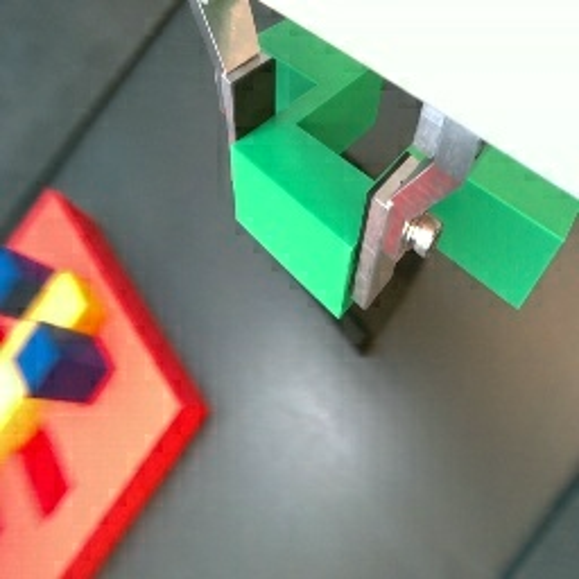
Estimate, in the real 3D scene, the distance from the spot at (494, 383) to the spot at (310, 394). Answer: Roughly 14.2cm
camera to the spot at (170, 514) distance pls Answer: Roughly 31.1cm
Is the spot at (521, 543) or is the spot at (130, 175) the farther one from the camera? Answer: The spot at (130, 175)
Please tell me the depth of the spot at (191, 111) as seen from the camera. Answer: Roughly 40.4cm
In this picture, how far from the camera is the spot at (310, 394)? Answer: Roughly 30.1cm
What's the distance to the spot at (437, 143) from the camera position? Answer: Roughly 9.8cm
